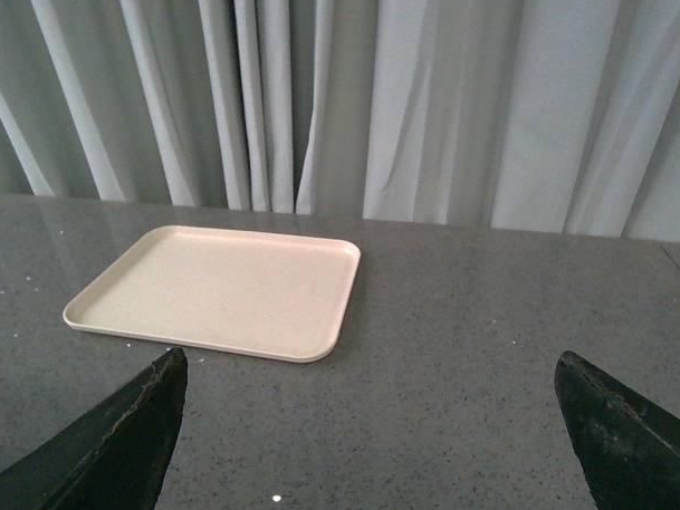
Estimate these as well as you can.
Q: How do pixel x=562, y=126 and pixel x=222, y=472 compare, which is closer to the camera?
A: Pixel x=222, y=472
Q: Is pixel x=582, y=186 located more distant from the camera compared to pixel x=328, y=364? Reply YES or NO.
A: YES
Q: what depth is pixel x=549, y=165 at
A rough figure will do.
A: About 58 cm
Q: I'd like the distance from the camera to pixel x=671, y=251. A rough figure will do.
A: About 62 cm
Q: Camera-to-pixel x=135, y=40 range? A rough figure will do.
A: About 58 cm
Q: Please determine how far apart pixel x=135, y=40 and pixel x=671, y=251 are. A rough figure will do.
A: About 78 cm
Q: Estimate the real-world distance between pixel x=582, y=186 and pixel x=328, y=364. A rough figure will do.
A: About 43 cm
